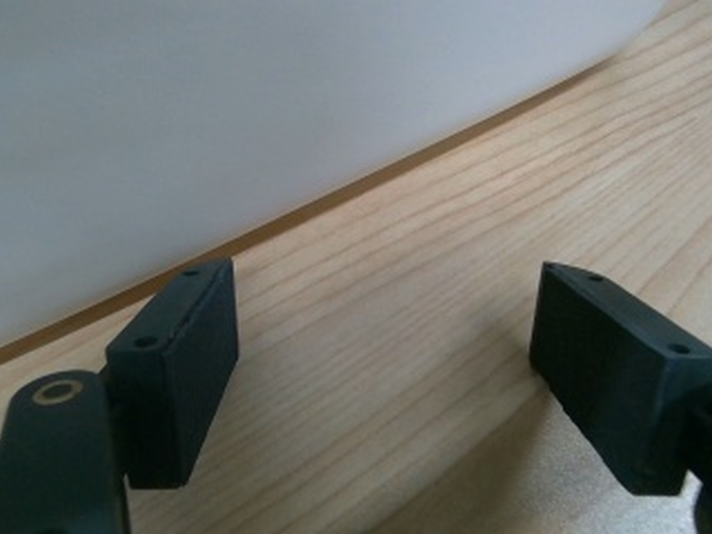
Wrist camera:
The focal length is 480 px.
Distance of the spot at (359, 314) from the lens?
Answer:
11.0 centimetres
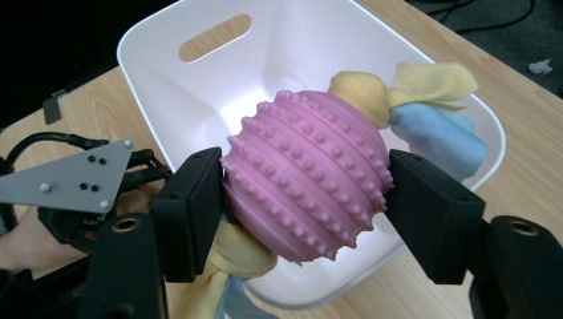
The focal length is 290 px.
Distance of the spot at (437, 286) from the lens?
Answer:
26.6 centimetres
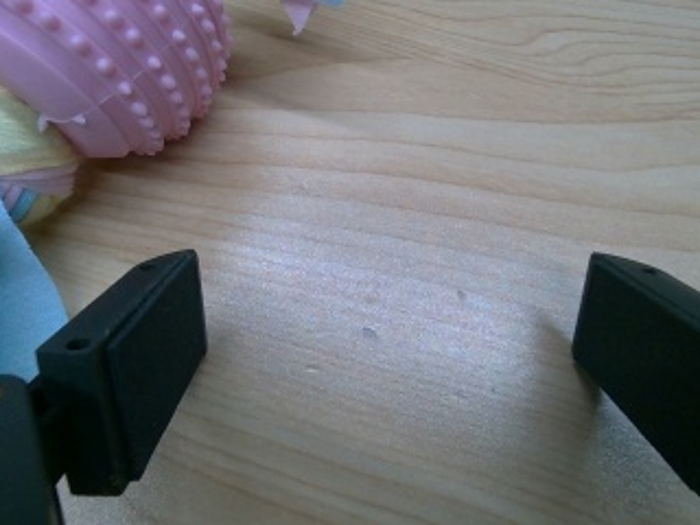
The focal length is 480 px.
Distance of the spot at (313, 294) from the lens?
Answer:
10.7 centimetres
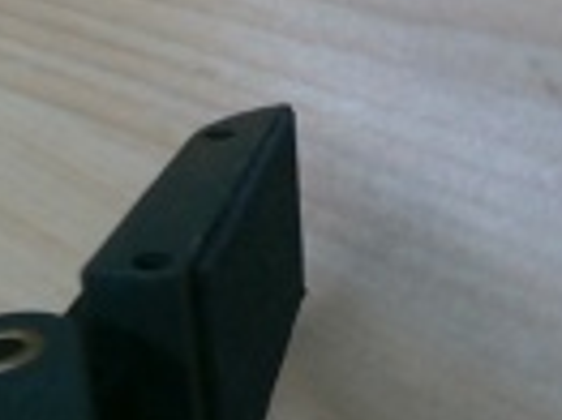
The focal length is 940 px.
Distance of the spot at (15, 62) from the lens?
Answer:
13.9 centimetres
